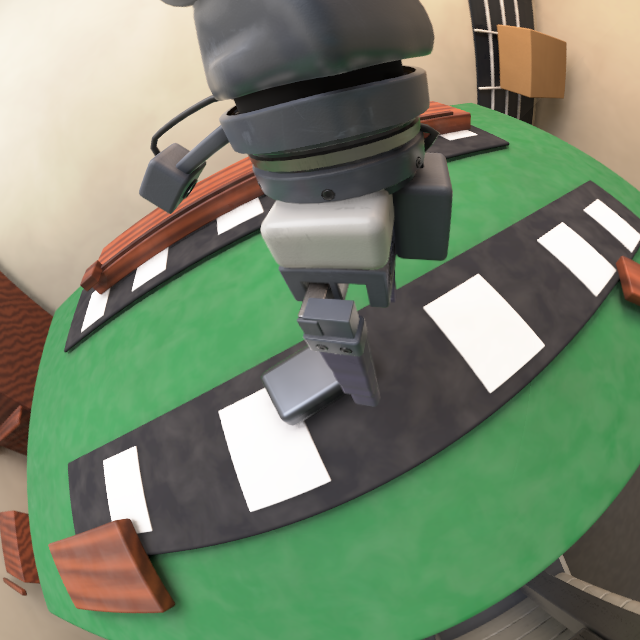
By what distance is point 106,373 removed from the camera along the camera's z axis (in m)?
0.404

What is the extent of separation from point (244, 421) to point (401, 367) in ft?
0.571

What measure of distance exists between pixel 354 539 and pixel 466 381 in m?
0.187

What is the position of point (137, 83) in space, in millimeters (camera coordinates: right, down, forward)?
(-616, -798, 519)

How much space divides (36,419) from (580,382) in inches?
42.98

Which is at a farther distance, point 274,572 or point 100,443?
point 100,443

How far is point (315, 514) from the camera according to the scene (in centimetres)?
20.7

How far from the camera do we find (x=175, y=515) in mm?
226

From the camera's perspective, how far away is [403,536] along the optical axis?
0.610 feet

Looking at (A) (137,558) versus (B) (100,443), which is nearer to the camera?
(A) (137,558)

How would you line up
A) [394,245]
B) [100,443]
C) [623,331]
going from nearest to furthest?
1. [394,245]
2. [623,331]
3. [100,443]

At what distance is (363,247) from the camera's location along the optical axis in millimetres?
75

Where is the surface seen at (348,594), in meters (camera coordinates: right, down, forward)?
(0.027, 0.258, 0.162)

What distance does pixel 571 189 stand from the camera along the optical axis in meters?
0.350

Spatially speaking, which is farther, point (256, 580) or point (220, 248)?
point (220, 248)

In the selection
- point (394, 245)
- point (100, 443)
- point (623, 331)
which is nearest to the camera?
point (394, 245)

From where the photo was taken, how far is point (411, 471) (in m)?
0.219

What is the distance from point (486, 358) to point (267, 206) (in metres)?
0.459

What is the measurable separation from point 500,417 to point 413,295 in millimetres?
168

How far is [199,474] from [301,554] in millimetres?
140

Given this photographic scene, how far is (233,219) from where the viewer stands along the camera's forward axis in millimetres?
504

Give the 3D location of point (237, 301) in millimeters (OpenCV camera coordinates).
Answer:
(-124, -28, 398)

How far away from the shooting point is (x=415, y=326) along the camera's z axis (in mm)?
282
